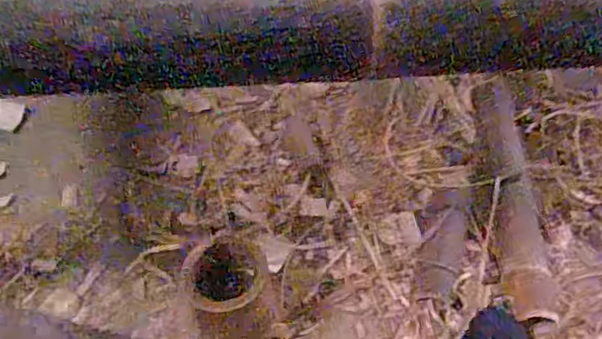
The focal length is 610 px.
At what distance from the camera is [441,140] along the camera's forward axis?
2.822ft

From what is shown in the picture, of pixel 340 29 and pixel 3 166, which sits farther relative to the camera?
pixel 340 29

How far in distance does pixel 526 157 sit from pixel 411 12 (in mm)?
281

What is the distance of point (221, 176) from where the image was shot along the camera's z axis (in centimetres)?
79.7

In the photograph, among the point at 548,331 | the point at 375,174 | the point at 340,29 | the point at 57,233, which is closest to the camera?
the point at 548,331

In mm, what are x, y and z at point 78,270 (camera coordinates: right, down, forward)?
(-258, 117, 703)

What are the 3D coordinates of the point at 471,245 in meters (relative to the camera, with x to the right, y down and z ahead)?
(0.208, 0.092, 0.735)

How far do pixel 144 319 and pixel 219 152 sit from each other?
251 millimetres

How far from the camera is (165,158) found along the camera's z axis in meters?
0.81

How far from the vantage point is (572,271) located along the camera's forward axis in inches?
29.16

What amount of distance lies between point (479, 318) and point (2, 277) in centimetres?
53.5

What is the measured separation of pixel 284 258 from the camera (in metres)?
0.72

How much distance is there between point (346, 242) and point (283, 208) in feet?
0.30

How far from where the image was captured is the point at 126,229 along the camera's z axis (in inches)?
29.27

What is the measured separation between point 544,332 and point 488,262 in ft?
0.32

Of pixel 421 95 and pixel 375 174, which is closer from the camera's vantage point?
pixel 375 174

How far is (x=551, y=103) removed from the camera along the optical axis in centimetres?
93.2

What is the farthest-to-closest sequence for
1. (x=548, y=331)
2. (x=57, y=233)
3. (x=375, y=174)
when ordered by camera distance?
(x=375, y=174), (x=57, y=233), (x=548, y=331)

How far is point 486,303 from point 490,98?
0.28 meters

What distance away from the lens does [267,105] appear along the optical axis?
2.908 feet

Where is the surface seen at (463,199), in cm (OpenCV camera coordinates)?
(21.2, 3.9, 78.5)

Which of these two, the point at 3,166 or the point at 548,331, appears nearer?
the point at 548,331

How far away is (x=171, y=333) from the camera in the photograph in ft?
2.18
